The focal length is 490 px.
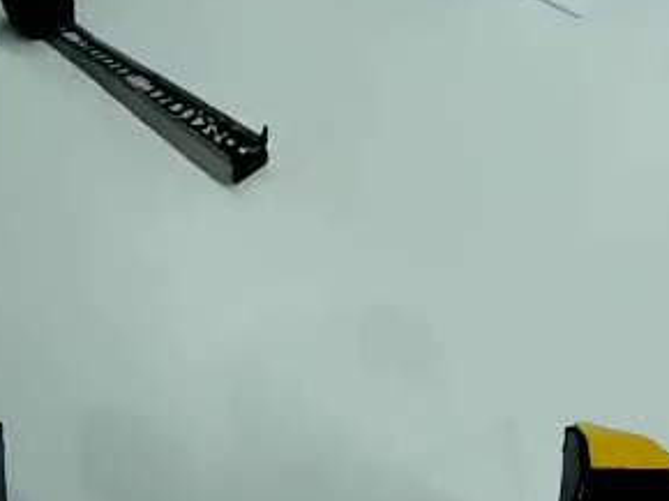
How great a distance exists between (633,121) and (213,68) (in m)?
0.309

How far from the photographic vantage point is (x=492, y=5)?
38.3 cm

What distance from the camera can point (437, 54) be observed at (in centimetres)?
32.5

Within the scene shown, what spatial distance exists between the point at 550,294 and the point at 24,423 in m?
0.240

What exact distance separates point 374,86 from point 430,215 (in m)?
0.104

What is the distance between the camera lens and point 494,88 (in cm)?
30.9

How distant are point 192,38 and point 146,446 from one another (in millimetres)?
267

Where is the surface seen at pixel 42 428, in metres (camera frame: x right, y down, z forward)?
(-0.112, 0.075, 0.160)

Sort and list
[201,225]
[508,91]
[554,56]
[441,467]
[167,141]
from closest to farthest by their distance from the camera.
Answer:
1. [441,467]
2. [201,225]
3. [167,141]
4. [508,91]
5. [554,56]

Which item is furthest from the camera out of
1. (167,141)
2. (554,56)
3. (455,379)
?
(554,56)

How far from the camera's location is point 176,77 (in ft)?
0.922

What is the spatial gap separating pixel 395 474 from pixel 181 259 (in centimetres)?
12.9

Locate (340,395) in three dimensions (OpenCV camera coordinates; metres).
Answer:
(0.003, 0.057, 0.187)

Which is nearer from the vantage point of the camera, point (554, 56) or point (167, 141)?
point (167, 141)

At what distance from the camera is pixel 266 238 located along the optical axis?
223 mm

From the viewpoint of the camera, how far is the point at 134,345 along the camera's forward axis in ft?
0.613

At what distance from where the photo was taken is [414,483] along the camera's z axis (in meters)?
0.170

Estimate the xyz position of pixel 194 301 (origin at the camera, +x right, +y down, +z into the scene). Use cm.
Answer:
(-5.9, 2.2, 20.2)

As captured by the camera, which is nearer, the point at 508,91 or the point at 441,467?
the point at 441,467

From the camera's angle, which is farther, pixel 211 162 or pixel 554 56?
pixel 554 56

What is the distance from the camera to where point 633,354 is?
20.8 centimetres

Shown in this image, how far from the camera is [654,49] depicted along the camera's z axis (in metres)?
0.393

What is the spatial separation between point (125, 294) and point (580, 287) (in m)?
0.216
